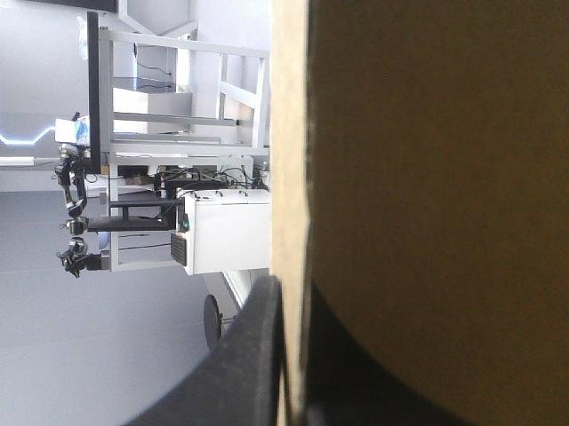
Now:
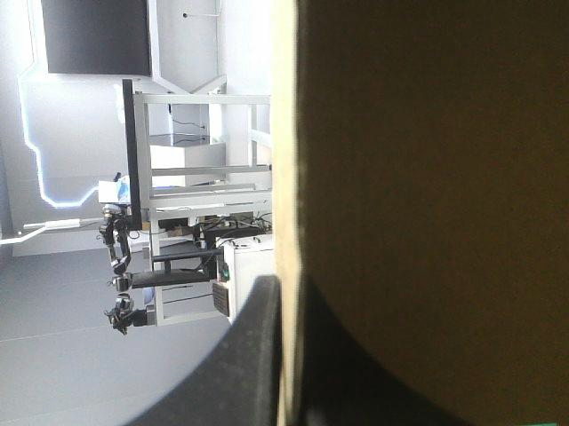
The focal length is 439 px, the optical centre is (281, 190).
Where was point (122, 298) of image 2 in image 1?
[76, 242]
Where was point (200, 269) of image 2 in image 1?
[159, 218]
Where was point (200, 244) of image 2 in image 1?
[160, 193]
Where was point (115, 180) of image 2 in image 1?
[73, 120]
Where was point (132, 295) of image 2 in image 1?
[86, 239]
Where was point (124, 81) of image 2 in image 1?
[90, 13]
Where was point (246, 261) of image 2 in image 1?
[207, 213]
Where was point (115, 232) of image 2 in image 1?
[71, 173]
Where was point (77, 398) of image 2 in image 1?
[25, 337]
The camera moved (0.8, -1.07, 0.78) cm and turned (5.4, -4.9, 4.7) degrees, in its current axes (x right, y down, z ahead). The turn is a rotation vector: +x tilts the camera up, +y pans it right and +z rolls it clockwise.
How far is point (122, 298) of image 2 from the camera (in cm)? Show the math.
Match in image 1: (76, 242)
Lens distortion: small
With the camera's turn undone = (76, 242) rotated by (-5.4, 4.9, -4.7) degrees = (123, 297)
Shift in x = 123 - 122 = 1 px, too small to triangulate
Depth ≈ 268.3 cm
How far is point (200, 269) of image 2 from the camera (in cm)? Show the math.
Match in image 1: (159, 218)
Lens distortion: small
With the camera's turn undone = (159, 218) rotated by (-5.4, 4.9, -4.7) degrees = (202, 267)
Shift in x = 202 - 200 = 2 px, too small to triangulate
Depth ≈ 248.9 cm
